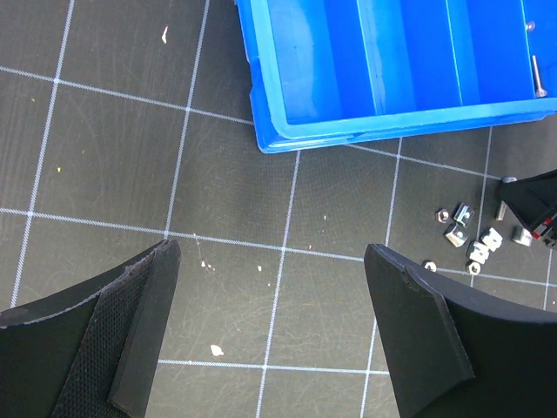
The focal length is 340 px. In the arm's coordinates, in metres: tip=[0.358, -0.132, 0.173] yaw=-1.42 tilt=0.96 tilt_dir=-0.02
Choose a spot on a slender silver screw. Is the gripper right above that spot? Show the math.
Slender silver screw: at (499, 217)
Going straight down, the gripper lands at: (229, 242)
Error right in the picture: about 0.295 m
Error up in the picture: about 0.026 m
Picture right, in the arm's axes = (cos(yaw), sin(yaw)) = (cos(-1.42), sin(-1.42)) = (0.150, -0.989)
Picture up, in the arm's axes = (-sin(yaw), cos(yaw)) = (0.989, 0.150)
Move = error right * picture right + error up * picture up = 0.295 * (0.150, -0.989) + 0.026 * (0.989, 0.150) = (0.070, -0.288) m
New position = tip + move = (0.358, -0.132) + (0.070, -0.288) = (0.428, -0.420) m
Distance to move = sqrt(0.070^2 + (-0.288)^2) = 0.296 m
Lined up (within 0.02 m)? 0.296 >= 0.02, so no
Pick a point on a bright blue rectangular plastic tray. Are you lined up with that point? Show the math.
Bright blue rectangular plastic tray: at (346, 71)
Going straight down, the gripper lands at: (229, 242)
Error right in the picture: about 0.098 m
Error up in the picture: about 0.152 m
Picture right, in the arm's axes = (cos(yaw), sin(yaw)) = (cos(-1.42), sin(-1.42)) = (0.150, -0.989)
Picture up, in the arm's axes = (-sin(yaw), cos(yaw)) = (0.989, 0.150)
Move = error right * picture right + error up * picture up = 0.098 * (0.150, -0.989) + 0.152 * (0.989, 0.150) = (0.165, -0.074) m
New position = tip + move = (0.358, -0.132) + (0.165, -0.074) = (0.523, -0.206) m
Distance to move = sqrt(0.165^2 + (-0.074)^2) = 0.181 m
Lined up (within 0.02 m)? 0.181 >= 0.02, so no
